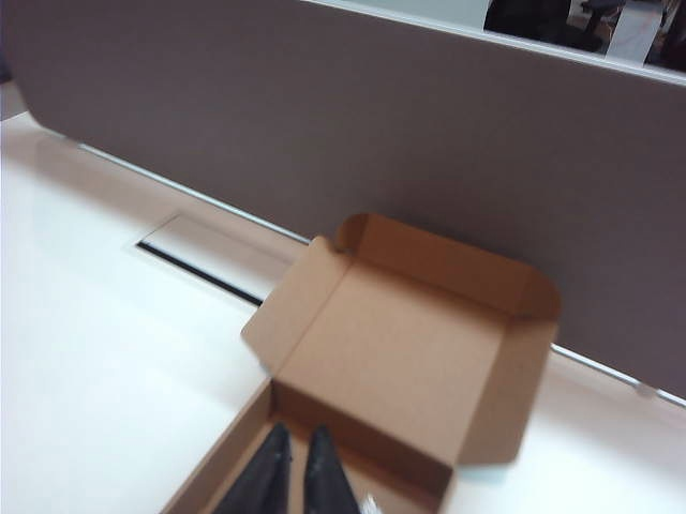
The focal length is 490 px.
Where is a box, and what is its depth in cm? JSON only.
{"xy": [403, 337], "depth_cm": 51.8}
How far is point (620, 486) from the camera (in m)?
0.485
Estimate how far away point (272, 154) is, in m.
0.645
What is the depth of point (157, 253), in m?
0.709
